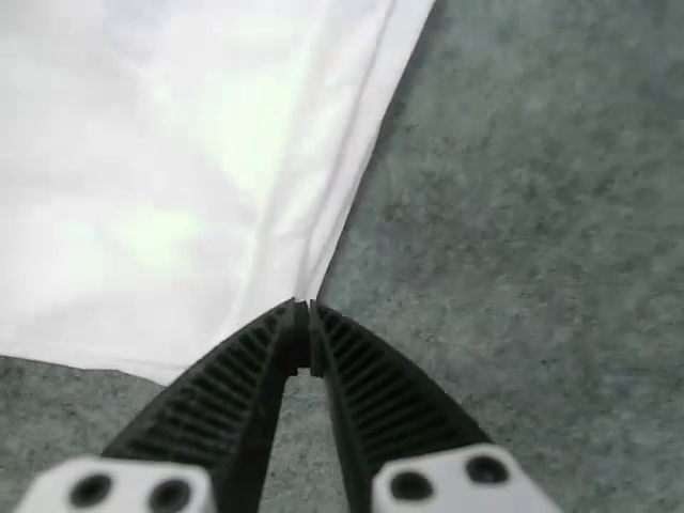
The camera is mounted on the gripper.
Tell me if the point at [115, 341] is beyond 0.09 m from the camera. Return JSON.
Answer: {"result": true}
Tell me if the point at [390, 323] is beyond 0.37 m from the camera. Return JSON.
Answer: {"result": false}
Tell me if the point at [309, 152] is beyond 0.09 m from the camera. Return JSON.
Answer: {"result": true}
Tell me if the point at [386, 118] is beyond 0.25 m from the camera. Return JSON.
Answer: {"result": false}
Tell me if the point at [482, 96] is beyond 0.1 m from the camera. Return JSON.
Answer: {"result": true}
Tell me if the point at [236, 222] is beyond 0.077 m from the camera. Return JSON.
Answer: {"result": true}
